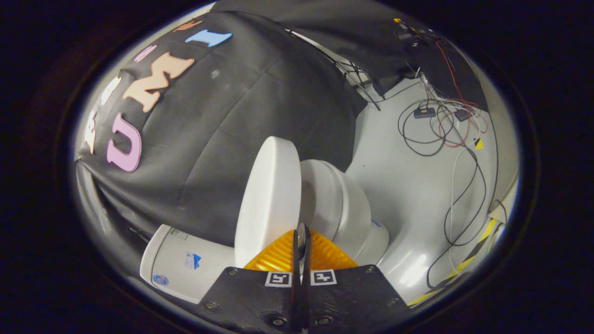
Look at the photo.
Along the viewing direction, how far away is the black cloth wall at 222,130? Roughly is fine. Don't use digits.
Fifty-eight centimetres.

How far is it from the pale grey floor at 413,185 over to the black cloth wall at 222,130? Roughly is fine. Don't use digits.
Eighty-three centimetres.

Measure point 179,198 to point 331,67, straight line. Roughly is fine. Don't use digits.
One hundred nineteen centimetres.

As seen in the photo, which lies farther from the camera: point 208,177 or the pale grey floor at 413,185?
Point 208,177.

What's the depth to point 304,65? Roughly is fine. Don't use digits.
Sixty centimetres.

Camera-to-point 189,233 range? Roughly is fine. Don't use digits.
Sixty-one centimetres.

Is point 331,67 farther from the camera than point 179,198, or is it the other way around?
Point 331,67.

